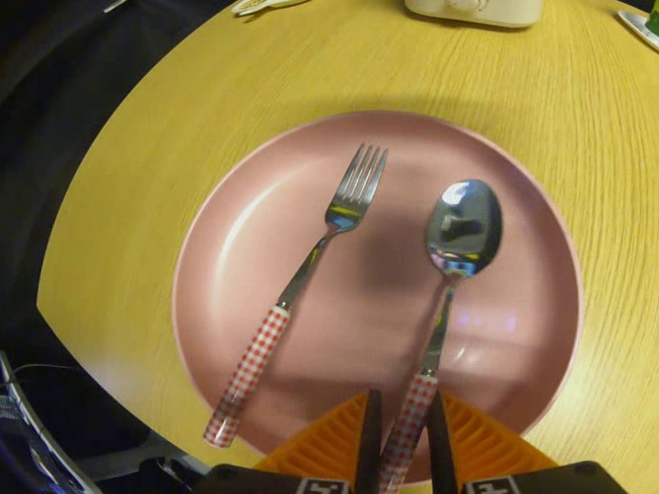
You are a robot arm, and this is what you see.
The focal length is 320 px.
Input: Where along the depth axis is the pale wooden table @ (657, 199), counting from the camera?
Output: 12.1 cm
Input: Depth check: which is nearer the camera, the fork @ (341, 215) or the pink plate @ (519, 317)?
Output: the pink plate
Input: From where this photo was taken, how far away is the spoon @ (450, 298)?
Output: 14.5 cm
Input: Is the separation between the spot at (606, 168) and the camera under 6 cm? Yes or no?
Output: no
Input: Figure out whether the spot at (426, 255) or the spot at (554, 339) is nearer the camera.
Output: the spot at (554, 339)
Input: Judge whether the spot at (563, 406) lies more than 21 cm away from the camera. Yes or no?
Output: no
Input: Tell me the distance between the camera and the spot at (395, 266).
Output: 16.3 cm
